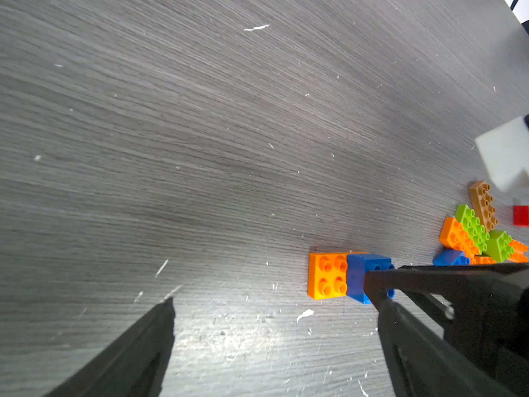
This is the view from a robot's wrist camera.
- I wonder which is closer to the gripper fingertips, the small green brick near 464,215 or the orange brick near 327,265.
- The orange brick
